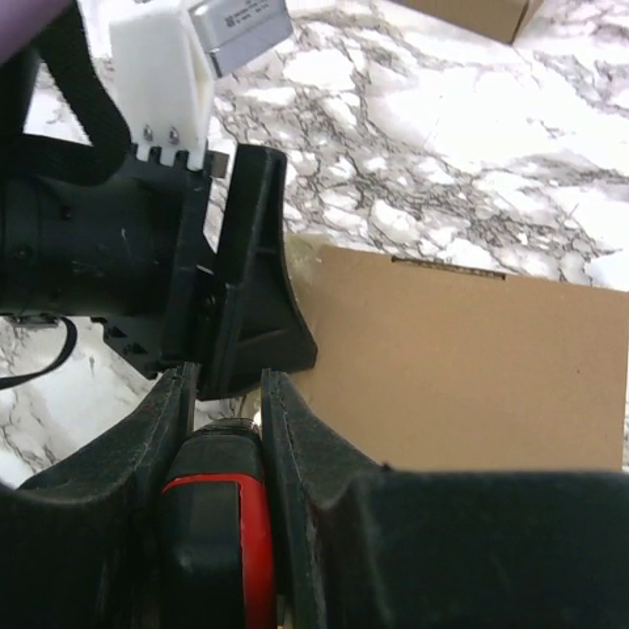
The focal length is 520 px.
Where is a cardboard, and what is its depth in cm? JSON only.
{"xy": [452, 367], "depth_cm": 26.0}
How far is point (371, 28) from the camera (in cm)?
40.9
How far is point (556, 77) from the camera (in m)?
0.37
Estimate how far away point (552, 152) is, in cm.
35.2
